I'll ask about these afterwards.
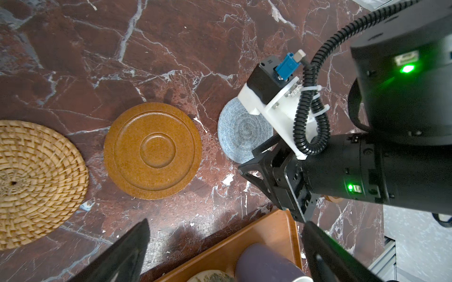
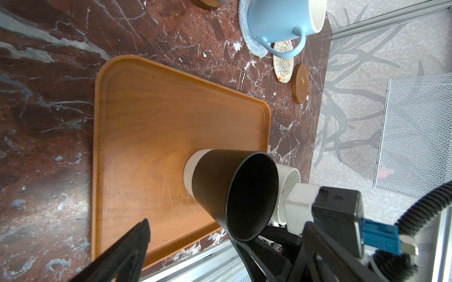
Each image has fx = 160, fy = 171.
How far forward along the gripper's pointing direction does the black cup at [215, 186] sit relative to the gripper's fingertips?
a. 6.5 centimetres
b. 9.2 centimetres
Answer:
a
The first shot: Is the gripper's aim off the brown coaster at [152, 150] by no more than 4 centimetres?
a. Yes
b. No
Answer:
b
